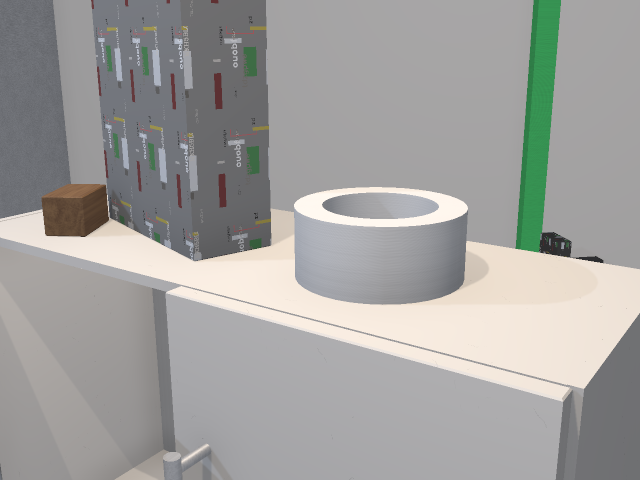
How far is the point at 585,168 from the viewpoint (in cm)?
342.5

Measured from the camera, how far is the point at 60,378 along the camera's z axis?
0.710m

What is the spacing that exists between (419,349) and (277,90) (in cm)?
345.5

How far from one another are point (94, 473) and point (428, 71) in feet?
9.920

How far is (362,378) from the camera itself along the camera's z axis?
385 mm

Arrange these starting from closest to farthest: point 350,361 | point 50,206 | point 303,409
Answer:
point 350,361 < point 303,409 < point 50,206

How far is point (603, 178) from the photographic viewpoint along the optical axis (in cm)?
341.6

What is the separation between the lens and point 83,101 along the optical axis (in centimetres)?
403.2

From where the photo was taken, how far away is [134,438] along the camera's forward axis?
805 mm

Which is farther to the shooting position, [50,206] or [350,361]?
[50,206]

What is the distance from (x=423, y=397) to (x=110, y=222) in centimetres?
36.2

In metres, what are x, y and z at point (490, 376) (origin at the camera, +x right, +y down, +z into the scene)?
(0.081, 0.064, 0.345)

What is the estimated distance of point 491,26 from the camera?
336.9 centimetres

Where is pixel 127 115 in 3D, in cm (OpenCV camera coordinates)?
(-15.0, -9.7, 57.1)

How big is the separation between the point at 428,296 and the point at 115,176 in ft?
1.003

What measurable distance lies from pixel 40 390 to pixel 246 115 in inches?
14.13

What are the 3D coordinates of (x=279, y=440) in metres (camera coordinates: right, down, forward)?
(-0.024, 0.118, 0.432)

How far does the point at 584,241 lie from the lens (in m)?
3.515

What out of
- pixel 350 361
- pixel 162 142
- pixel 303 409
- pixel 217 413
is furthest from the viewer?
pixel 162 142

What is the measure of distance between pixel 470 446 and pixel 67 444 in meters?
0.505

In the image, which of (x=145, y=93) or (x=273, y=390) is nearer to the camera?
(x=273, y=390)

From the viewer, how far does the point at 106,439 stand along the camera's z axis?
77.1cm
